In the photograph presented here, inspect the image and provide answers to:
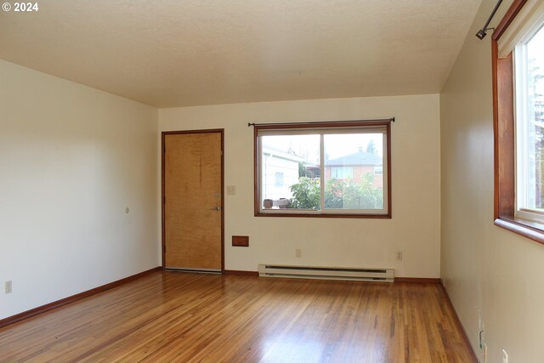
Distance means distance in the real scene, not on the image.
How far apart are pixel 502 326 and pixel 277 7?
7.52 ft

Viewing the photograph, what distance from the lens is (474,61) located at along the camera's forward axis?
2861mm

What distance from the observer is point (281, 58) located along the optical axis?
3.75 m

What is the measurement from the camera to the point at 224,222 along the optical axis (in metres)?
5.84

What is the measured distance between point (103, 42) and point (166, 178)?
302cm

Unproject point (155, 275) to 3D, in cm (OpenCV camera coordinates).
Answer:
(-164, 132, 581)

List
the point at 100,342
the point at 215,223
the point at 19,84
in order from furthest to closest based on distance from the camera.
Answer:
the point at 215,223, the point at 19,84, the point at 100,342

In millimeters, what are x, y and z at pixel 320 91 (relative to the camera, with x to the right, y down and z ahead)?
(601, -1108, 5059)

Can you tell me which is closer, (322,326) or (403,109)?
(322,326)

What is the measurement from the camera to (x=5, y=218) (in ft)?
12.2

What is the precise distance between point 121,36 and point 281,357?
106 inches

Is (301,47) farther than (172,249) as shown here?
No

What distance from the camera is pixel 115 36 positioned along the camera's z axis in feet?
10.4

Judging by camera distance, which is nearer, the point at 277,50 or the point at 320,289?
the point at 277,50

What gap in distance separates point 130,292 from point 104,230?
817mm

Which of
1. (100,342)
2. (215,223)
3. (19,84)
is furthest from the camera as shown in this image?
(215,223)

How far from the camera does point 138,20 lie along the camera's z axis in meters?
2.89

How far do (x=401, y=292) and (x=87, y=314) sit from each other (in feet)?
11.0

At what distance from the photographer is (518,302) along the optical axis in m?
1.89

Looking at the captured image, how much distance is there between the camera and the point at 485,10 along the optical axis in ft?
8.23

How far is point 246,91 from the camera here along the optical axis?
5062 mm

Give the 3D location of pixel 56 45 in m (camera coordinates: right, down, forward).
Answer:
(-1.76, -1.11, 3.35)

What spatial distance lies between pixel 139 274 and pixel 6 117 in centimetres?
271
